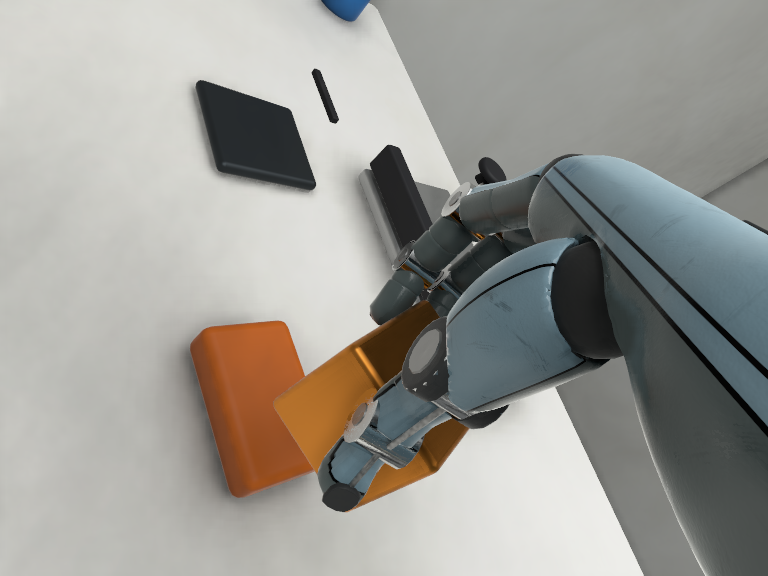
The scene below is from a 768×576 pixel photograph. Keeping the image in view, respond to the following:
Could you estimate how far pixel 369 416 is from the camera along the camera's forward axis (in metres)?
0.15

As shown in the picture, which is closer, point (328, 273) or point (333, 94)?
point (328, 273)

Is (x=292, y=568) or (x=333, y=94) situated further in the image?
(x=333, y=94)

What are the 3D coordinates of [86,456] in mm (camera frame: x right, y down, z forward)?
(-128, 72, 223)

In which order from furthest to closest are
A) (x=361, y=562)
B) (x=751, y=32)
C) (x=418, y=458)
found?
(x=751, y=32) > (x=361, y=562) > (x=418, y=458)

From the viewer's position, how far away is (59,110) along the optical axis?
301 mm

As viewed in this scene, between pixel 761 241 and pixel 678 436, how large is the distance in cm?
3.4

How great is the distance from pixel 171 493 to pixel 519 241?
19.1 cm

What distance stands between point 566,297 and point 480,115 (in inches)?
40.37

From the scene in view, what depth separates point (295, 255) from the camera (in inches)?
14.43

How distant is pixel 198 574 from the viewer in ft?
0.75

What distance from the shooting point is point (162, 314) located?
27.8 centimetres

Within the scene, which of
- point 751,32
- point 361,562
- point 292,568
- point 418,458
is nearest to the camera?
point 418,458

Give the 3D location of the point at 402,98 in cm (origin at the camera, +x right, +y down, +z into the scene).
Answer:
(2.2, -22.5, 61.6)

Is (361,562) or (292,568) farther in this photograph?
(361,562)

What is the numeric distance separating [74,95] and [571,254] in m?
0.33

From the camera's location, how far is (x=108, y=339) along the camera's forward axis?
253mm

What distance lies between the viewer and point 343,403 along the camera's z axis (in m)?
0.18

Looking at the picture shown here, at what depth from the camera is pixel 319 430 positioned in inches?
7.28

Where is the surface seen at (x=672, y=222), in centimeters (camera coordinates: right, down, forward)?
(5.0, -1.1, 9.0)

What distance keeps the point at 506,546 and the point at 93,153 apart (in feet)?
1.20

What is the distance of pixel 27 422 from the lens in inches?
8.47

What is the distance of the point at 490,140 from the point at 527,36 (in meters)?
0.27
